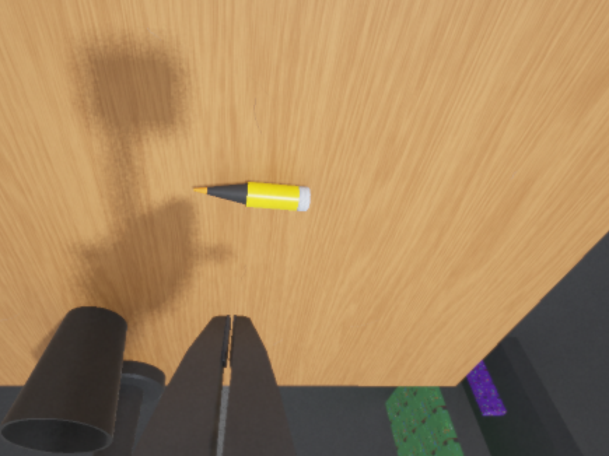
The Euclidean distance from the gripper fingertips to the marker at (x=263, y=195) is 6.5 inches.
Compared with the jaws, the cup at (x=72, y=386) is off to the left.
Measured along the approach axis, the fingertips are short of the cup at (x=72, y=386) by 2.6 inches.
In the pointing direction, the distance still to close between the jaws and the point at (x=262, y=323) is 6.2 inches.
